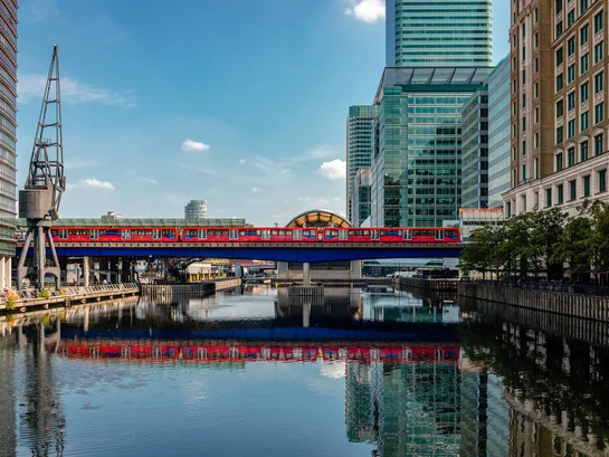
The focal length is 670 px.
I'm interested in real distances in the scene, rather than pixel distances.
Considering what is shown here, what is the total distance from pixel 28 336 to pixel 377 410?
3989cm

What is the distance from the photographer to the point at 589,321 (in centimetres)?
6733

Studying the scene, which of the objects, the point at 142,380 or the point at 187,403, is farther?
the point at 142,380

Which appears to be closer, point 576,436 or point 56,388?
point 576,436

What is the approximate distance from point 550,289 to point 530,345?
2682 cm

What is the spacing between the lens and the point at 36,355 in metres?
49.6

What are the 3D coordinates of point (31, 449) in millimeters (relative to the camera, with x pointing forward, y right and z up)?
(25821, -10527, -8541)

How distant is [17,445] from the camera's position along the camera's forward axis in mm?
26262

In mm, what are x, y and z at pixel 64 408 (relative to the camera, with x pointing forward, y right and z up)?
(32507, -11669, -8736)

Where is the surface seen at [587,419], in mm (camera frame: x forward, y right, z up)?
(31022, 12939, -8747)

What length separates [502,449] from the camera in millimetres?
26690

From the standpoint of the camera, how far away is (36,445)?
26.4 meters

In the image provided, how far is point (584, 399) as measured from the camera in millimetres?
35047

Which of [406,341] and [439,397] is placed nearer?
[439,397]

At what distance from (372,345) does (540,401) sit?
25.4 meters

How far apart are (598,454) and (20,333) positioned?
53.6 m

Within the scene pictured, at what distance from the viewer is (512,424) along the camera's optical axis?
99.4ft

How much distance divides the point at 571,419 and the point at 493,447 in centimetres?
607

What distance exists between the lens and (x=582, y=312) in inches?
2735

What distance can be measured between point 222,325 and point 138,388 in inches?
1553

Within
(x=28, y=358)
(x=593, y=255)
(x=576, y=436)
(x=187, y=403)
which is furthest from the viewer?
(x=593, y=255)

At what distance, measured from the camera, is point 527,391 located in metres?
37.3

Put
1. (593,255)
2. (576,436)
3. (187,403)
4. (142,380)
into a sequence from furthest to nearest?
(593,255) → (142,380) → (187,403) → (576,436)
